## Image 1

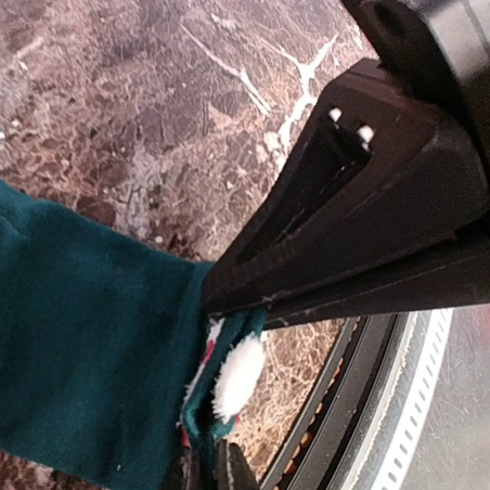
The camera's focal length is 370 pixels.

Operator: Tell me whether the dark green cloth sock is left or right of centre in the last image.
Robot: left
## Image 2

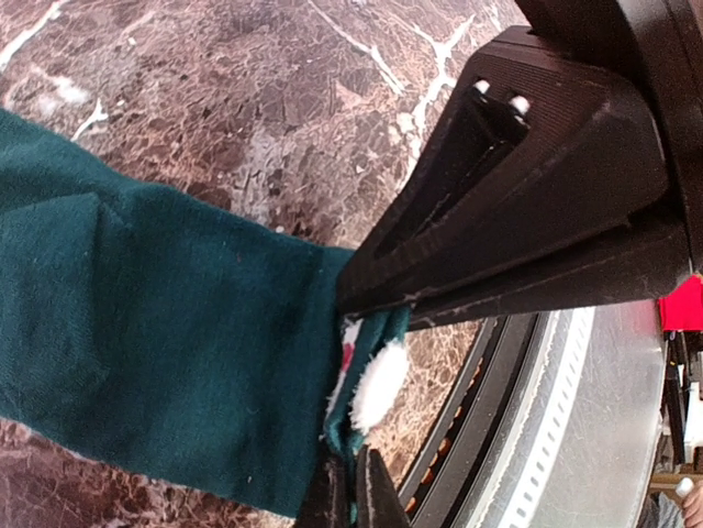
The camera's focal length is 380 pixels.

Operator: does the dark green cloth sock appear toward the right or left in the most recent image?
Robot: left
